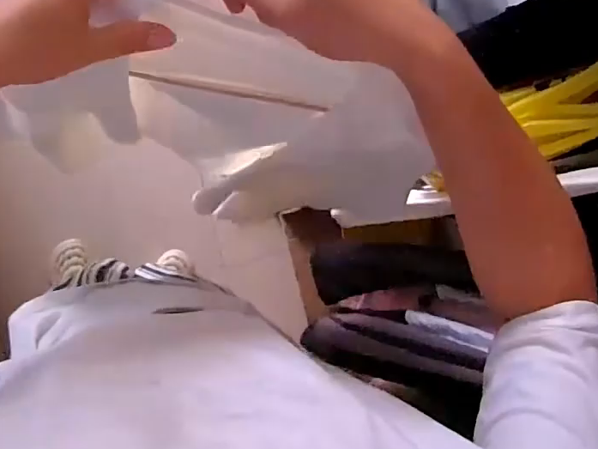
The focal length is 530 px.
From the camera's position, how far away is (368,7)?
0.233 meters

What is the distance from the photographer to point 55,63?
0.861ft

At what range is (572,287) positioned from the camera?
307 millimetres

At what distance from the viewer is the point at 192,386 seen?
28.0cm

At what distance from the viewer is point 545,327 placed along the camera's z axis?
28.8cm

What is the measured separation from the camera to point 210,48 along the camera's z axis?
13.90 inches
